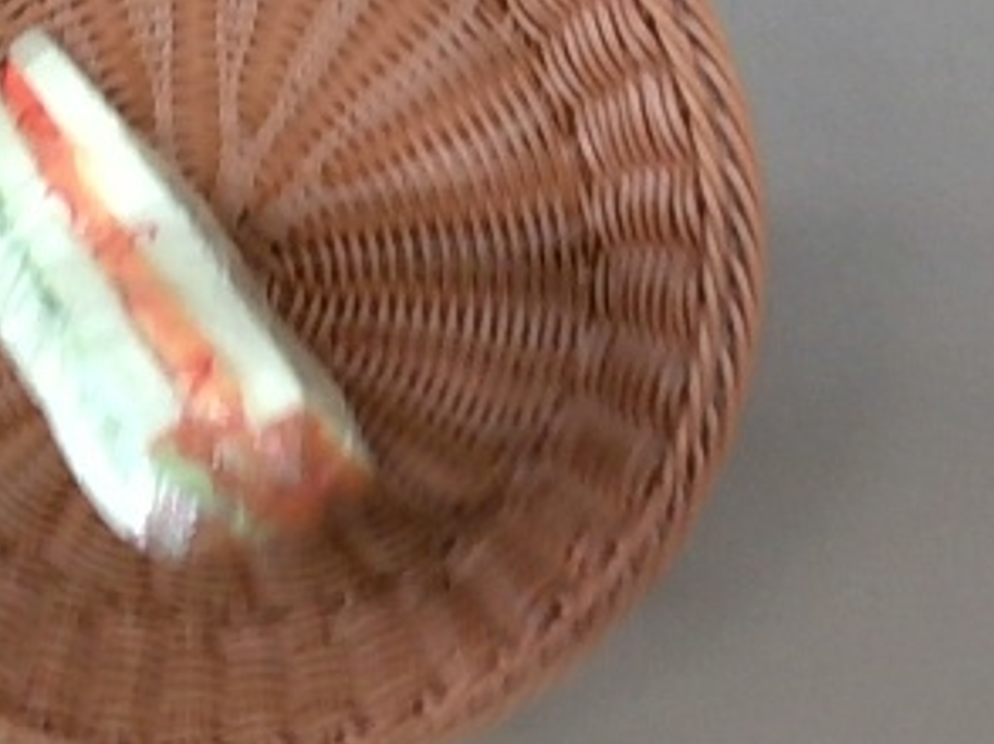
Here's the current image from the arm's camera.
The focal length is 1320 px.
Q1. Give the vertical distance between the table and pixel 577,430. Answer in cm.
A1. Roughly 2.1 cm

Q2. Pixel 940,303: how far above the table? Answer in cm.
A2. Roughly 0.0 cm

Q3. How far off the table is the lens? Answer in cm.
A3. Roughly 37.9 cm

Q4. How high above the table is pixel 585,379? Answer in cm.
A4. Roughly 1.7 cm

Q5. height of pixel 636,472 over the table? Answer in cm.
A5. Roughly 4.4 cm

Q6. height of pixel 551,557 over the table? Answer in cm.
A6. Roughly 3.7 cm

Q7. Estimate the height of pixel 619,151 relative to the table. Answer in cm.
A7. Roughly 2.4 cm

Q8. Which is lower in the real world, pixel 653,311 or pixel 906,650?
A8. Pixel 906,650

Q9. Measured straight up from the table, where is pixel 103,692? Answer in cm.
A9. Roughly 4.0 cm

